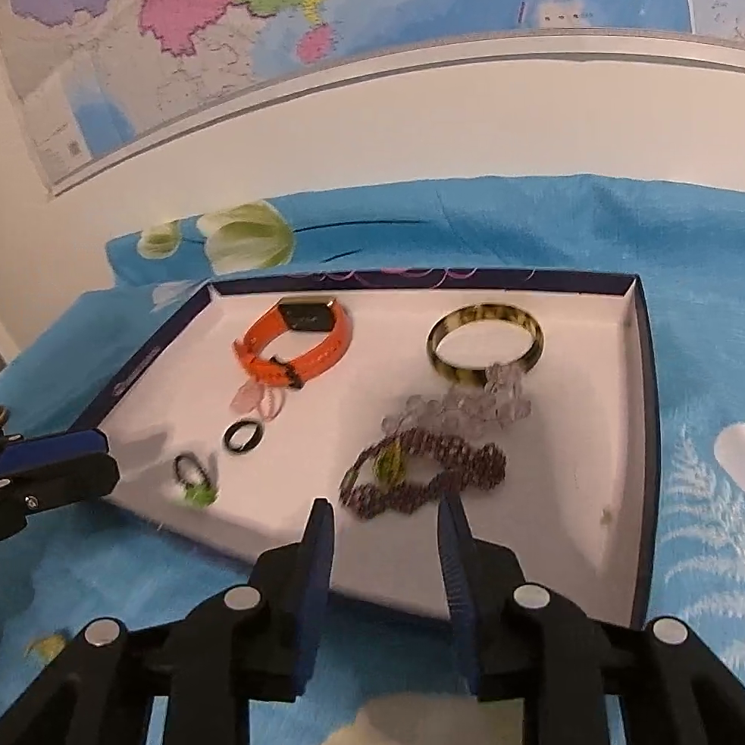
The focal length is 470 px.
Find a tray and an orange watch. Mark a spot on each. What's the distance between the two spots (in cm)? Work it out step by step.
Tray: at (576, 503), depth ≈ 16.5 cm
Orange watch: at (314, 315), depth ≈ 28.1 cm
Difference in the image plane ≈ 14.7 cm
Depth difference = 28.1 − 16.5 = 11.6 cm
Total distance = √(difference in the image plane² + depth difference²) = √(14.7² + 11.6²) = 18.7 cm
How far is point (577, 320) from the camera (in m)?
0.235
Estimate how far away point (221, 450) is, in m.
0.234
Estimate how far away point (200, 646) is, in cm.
6.4
